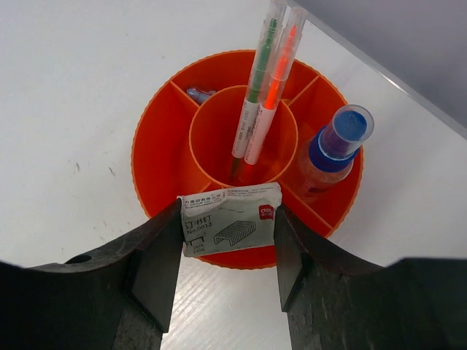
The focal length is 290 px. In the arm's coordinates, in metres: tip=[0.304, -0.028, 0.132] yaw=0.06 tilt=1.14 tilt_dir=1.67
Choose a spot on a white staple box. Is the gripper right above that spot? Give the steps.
White staple box: pixel (230, 219)
Spot straight below the gripper: (228, 209)
Offset right in the picture ≈ 0.002 m
Offset up in the picture ≈ -0.007 m
Picture right, in the arm's axes = (cos(yaw), sin(yaw)) = (cos(0.06), sin(0.06)) = (0.998, 0.060)
Picture up, in the arm's axes = (-sin(yaw), cos(yaw)) = (-0.060, 0.998)
Move = offset right * picture right + offset up * picture up = 0.002 * (0.998, 0.060) + (-0.007) * (-0.060, 0.998) = (0.002, -0.007) m
Goal = tip + move = (0.304, -0.028) + (0.002, -0.007) = (0.306, -0.035) m
Distance to move = sqrt(0.002^2 + (-0.007)^2) = 0.007 m
Lined up (within 0.02 m)? 0.007 < 0.02, so yes
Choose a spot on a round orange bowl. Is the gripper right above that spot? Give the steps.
Round orange bowl: pixel (157, 142)
Spot straight below the gripper: (228, 209)
Offset right in the picture ≈ -0.062 m
Offset up in the picture ≈ 0.058 m
Picture right, in the arm's axes = (cos(yaw), sin(yaw)) = (cos(0.06), sin(0.06)) = (0.998, 0.060)
Picture up, in the arm's axes = (-sin(yaw), cos(yaw)) = (-0.060, 0.998)
Move = offset right * picture right + offset up * picture up = -0.062 * (0.998, 0.060) + 0.058 * (-0.060, 0.998) = (-0.065, 0.054) m
Goal = tip + move = (0.304, -0.028) + (-0.065, 0.054) = (0.239, 0.026) m
Distance to move = sqrt((-0.065)^2 + 0.054^2) = 0.085 m
Lined up (within 0.02 m)? 0.085 >= 0.02, so no
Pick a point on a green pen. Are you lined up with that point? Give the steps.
Green pen: pixel (257, 87)
Spot straight below the gripper: (228, 209)
Offset right in the picture ≈ 0.016 m
Offset up in the picture ≈ 0.067 m
Picture right, in the arm's axes = (cos(yaw), sin(yaw)) = (cos(0.06), sin(0.06)) = (0.998, 0.060)
Picture up, in the arm's axes = (-sin(yaw), cos(yaw)) = (-0.060, 0.998)
Move = offset right * picture right + offset up * picture up = 0.016 * (0.998, 0.060) + 0.067 * (-0.060, 0.998) = (0.012, 0.068) m
Goal = tip + move = (0.304, -0.028) + (0.012, 0.068) = (0.316, 0.040) m
Distance to move = sqrt(0.012^2 + 0.068^2) = 0.069 m
Lined up (within 0.02 m)? 0.069 >= 0.02, so no
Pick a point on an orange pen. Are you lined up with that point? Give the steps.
Orange pen: pixel (277, 81)
Spot straight below the gripper: (228, 209)
Offset right in the picture ≈ 0.027 m
Offset up in the picture ≈ 0.066 m
Picture right, in the arm's axes = (cos(yaw), sin(yaw)) = (cos(0.06), sin(0.06)) = (0.998, 0.060)
Picture up, in the arm's axes = (-sin(yaw), cos(yaw)) = (-0.060, 0.998)
Move = offset right * picture right + offset up * picture up = 0.027 * (0.998, 0.060) + 0.066 * (-0.060, 0.998) = (0.023, 0.067) m
Goal = tip + move = (0.304, -0.028) + (0.023, 0.067) = (0.327, 0.039) m
Distance to move = sqrt(0.023^2 + 0.067^2) = 0.071 m
Lined up (within 0.02 m)? 0.071 >= 0.02, so no
